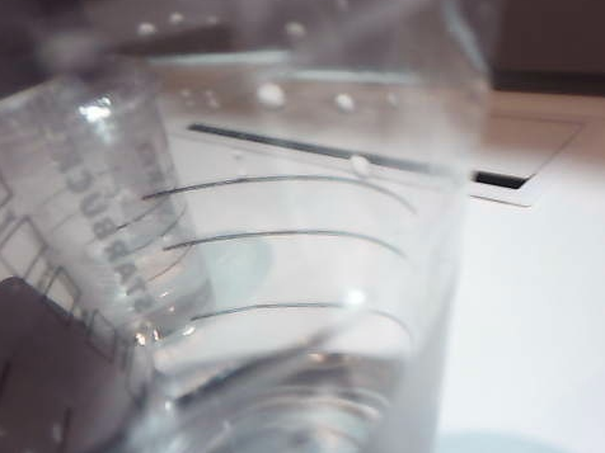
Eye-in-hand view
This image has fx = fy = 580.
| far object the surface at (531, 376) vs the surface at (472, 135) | the surface at (472, 135) |
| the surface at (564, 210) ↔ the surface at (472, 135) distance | 4.7 inches |
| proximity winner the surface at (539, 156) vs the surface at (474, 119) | the surface at (539, 156) |
